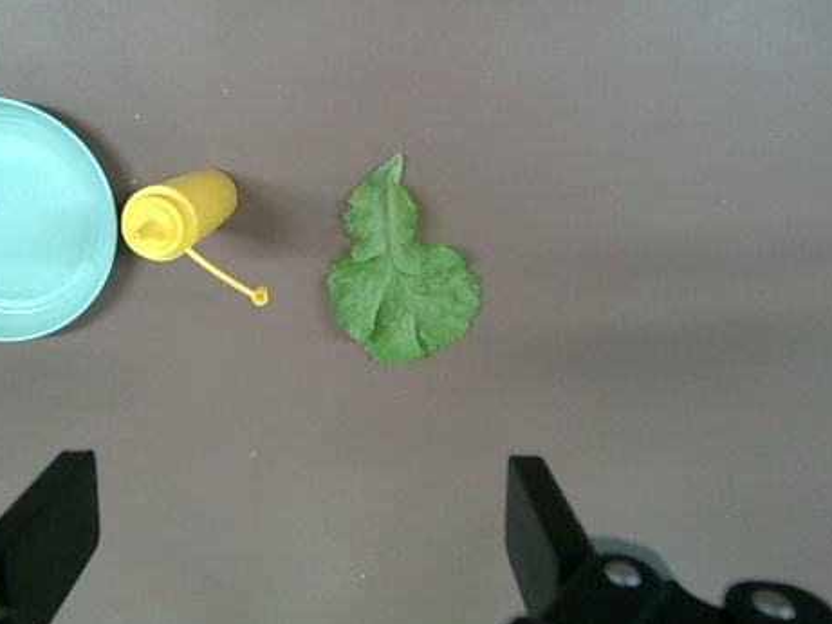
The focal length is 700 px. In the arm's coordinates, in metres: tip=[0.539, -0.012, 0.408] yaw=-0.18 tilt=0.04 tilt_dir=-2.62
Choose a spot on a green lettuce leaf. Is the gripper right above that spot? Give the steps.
Green lettuce leaf: at (408, 296)
Going straight down, the gripper lands at: (352, 221)
Offset right in the picture ≈ 0.045 m
Offset up in the picture ≈ -0.062 m
Picture right, in the arm's axes = (cos(yaw), sin(yaw)) = (cos(-0.18), sin(-0.18)) = (0.984, -0.179)
Picture up, in the arm's axes = (-sin(yaw), cos(yaw)) = (0.179, 0.984)
Move = offset right × picture right + offset up × picture up = 0.045 × (0.984, -0.179) + (-0.062) × (0.179, 0.984) = (0.033, -0.069) m
Goal = tip + move = (0.539, -0.012) + (0.033, -0.069) = (0.572, -0.081) m
Distance to move = √(0.033² + (-0.069)²) = 0.076 m
Lined up (within 0.02 m)? 0.076 ≥ 0.02, so no
